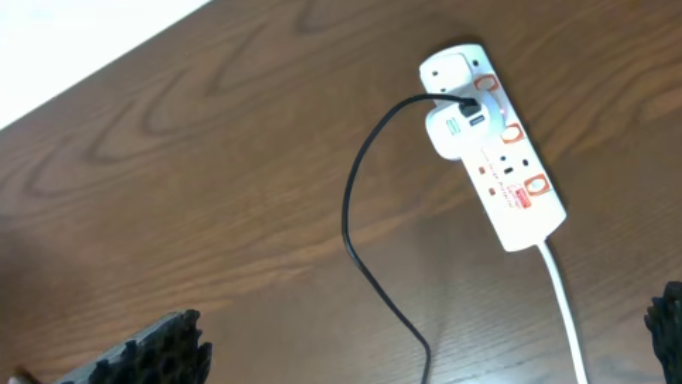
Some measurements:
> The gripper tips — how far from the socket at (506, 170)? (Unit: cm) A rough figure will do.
35
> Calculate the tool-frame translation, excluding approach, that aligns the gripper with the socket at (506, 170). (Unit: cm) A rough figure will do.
right by 9 and down by 11
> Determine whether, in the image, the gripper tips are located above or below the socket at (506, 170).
below
